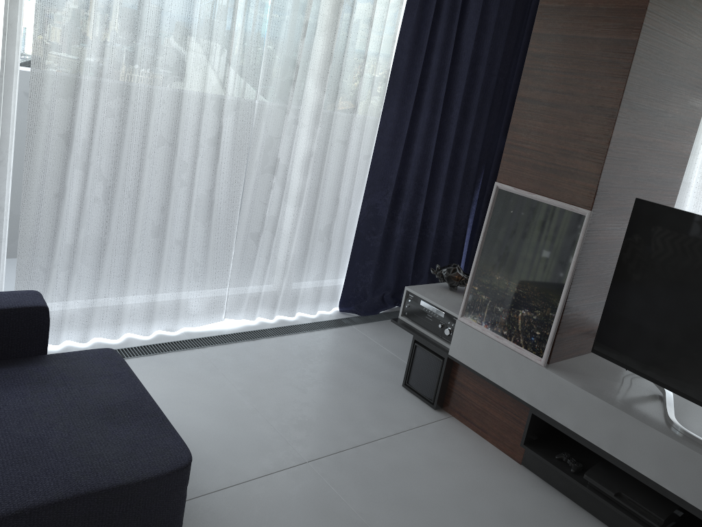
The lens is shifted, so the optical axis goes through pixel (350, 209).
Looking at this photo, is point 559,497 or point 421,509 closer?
point 421,509

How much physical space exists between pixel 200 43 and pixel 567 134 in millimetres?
1821

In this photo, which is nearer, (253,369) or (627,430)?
(627,430)

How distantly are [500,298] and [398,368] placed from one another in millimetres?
937

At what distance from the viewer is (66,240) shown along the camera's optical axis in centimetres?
290

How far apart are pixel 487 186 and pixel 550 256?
2.03 meters

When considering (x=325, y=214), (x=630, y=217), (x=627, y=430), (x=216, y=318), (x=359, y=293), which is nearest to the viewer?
(x=627, y=430)

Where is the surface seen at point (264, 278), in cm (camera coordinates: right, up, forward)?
(-52, -42, 366)

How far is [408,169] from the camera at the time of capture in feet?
13.6

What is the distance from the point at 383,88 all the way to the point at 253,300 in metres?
1.55

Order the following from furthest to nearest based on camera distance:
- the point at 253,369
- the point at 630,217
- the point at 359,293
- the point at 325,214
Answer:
1. the point at 359,293
2. the point at 325,214
3. the point at 253,369
4. the point at 630,217

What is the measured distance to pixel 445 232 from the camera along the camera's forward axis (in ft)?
15.0

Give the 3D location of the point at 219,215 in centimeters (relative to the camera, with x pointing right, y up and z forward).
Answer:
(-74, -3, 339)

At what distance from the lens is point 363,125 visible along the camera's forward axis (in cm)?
382

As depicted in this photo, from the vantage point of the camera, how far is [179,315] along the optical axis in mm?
3368

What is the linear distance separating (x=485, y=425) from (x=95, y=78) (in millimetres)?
2447

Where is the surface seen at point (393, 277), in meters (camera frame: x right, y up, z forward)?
(0.31, -0.50, 4.42)

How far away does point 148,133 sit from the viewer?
298 cm

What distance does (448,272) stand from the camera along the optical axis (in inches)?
133

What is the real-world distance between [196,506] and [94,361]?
683 mm

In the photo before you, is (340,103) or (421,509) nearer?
(421,509)

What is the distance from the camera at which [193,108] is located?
311cm

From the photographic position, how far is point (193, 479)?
7.42 feet
